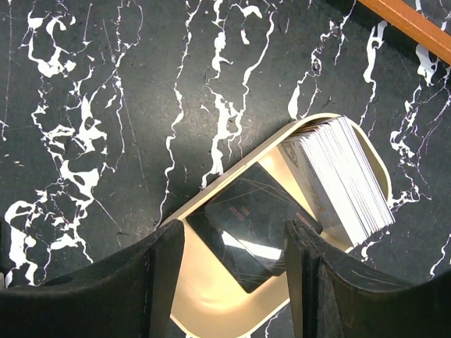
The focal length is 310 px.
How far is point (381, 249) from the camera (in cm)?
28.7
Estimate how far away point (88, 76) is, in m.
0.22
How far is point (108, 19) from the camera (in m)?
0.22
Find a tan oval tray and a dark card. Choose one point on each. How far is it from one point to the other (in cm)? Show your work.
Tan oval tray: at (212, 308), depth ≈ 25.1 cm
Dark card: at (253, 207), depth ≈ 24.5 cm
Offset in the image plane ≈ 9.0 cm
Depth offset = 25.1 − 24.5 = 0.6 cm
Straight-line distance = √(offset in the image plane² + depth offset²) = √(9.0² + 0.6²) = 9.0 cm
